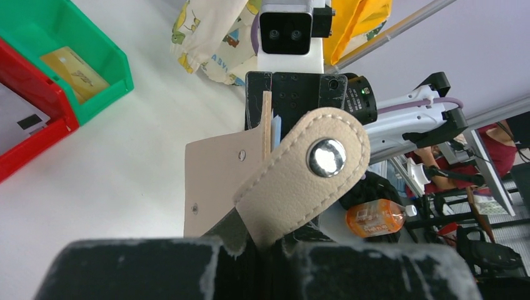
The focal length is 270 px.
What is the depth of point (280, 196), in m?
0.080
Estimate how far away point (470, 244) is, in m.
3.321
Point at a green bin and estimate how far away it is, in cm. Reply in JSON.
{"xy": [45, 25], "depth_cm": 43.1}
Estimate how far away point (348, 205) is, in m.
0.881
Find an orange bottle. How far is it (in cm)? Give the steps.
Pixel: (376, 218)
Endpoints: (346, 223), (416, 210)
Size in the image = √((416 - 346)² + (223 - 210)²) = 71 px
Actual size ≈ 20.7 cm
Distance from the camera = focal length × actual size / size in the image = 270 × 20.7 / 71 = 78.7 cm
